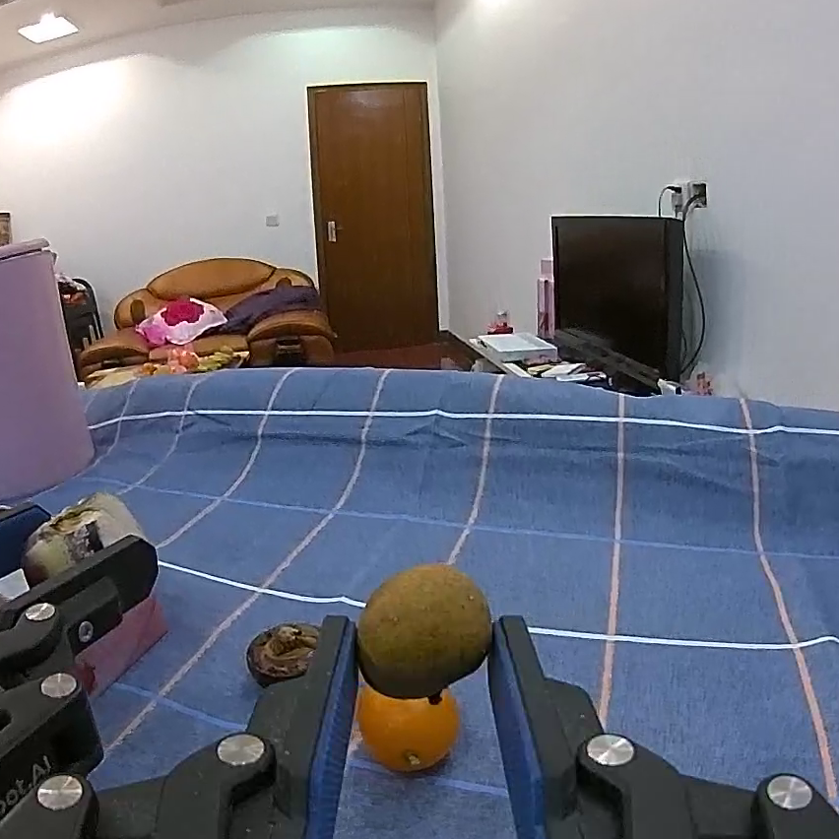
Compare the depth of the orange at (413, 735) and the brown-green fruit at (423, 632). Which is farther?
Answer: the orange
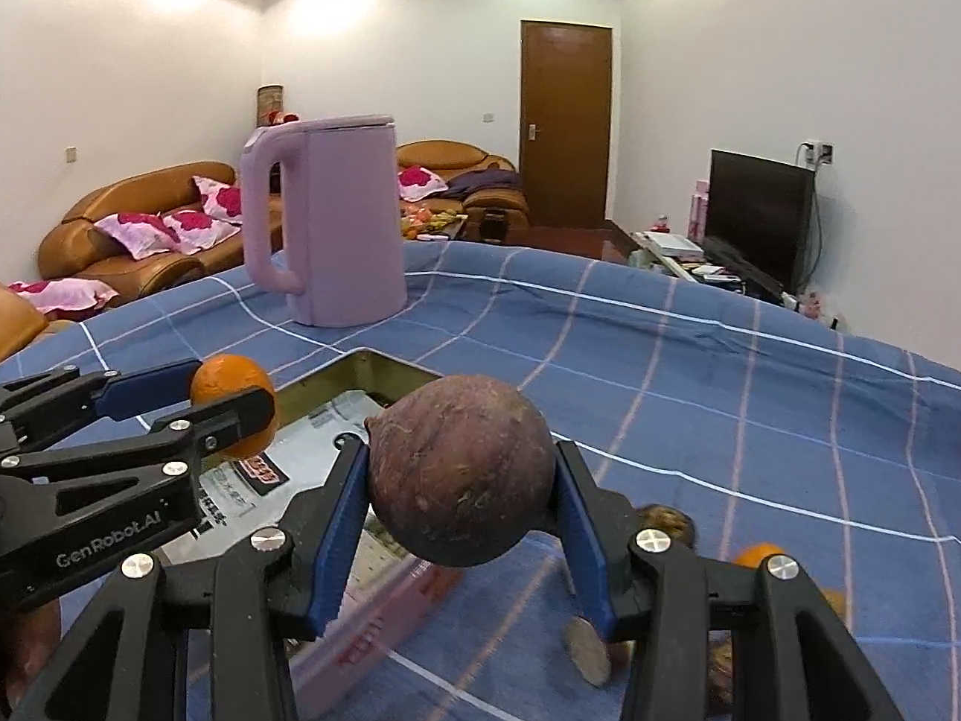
Compare the depth of the orange at (221, 376) and the tall lilac kettle. Which is farther?
Answer: the tall lilac kettle
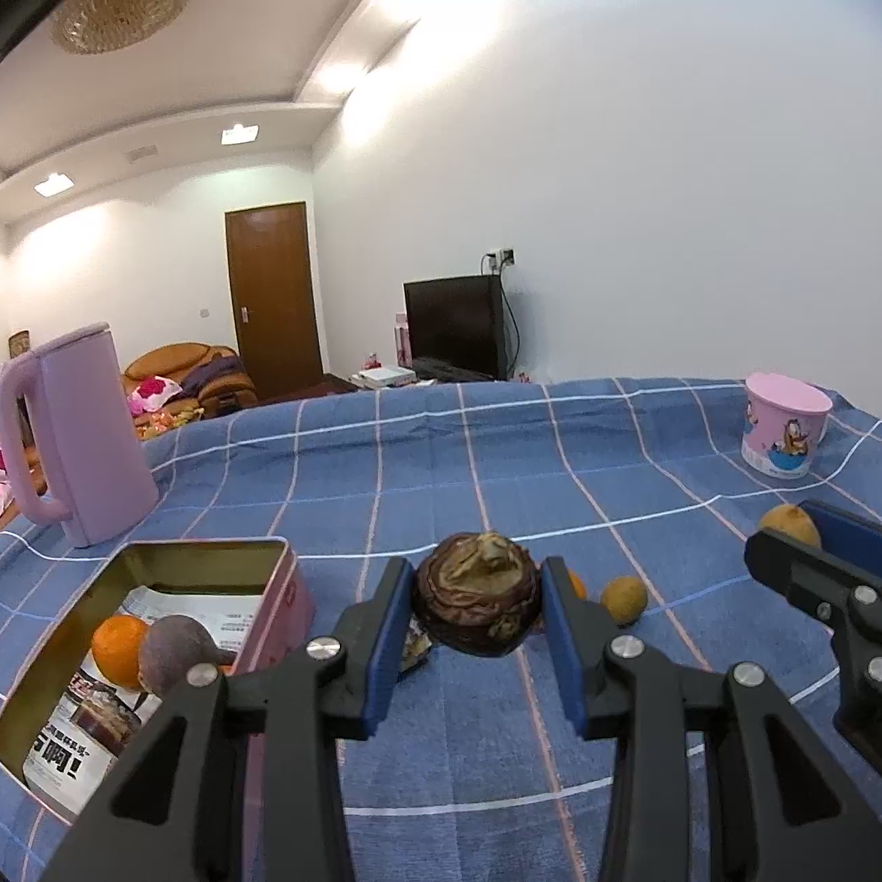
Compare the depth of the pink tin at (786, 412) and the small yellow-brown fruit at (786, 519). Which is farther?
Answer: the pink tin
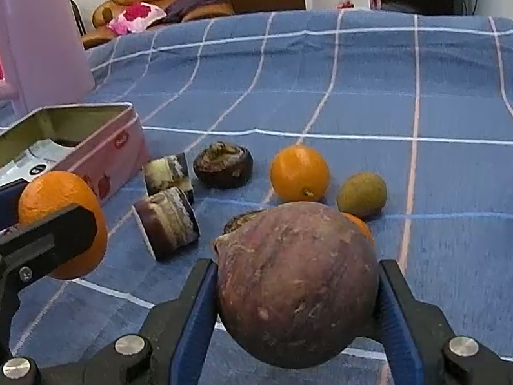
Compare the depth of the lilac pitcher at (42, 57) and the purple-brown round fruit at (297, 279). Which is farther?
Answer: the lilac pitcher
